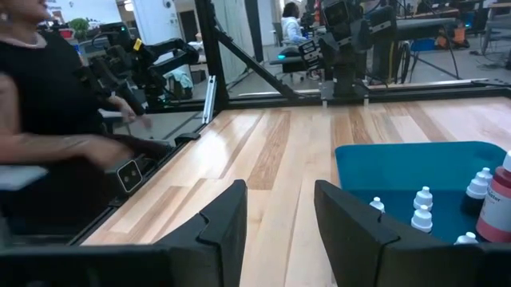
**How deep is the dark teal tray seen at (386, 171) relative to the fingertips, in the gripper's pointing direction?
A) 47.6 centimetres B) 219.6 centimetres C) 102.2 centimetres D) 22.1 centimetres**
D) 22.1 centimetres

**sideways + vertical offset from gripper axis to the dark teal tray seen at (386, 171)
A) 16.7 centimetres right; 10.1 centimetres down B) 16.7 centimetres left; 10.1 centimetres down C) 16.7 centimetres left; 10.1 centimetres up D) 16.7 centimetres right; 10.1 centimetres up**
A) 16.7 centimetres right; 10.1 centimetres down

